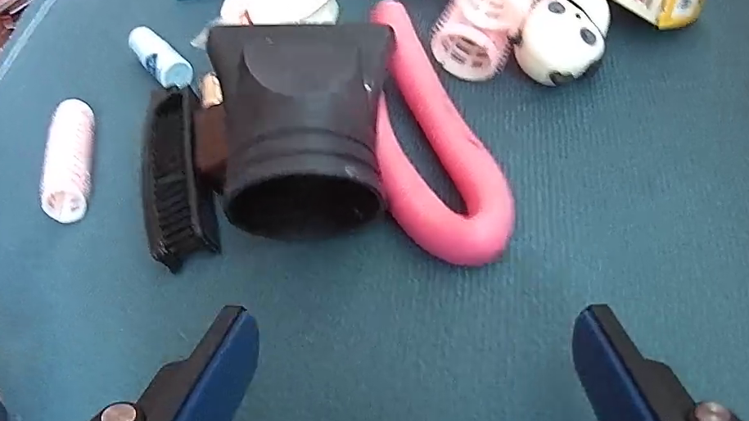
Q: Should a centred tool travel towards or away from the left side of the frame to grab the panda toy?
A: away from
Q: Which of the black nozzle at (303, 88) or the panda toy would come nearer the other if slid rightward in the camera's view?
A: the black nozzle
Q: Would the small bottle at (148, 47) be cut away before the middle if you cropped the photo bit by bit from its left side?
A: yes
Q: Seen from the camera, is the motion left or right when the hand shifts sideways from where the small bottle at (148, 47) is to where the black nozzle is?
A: right
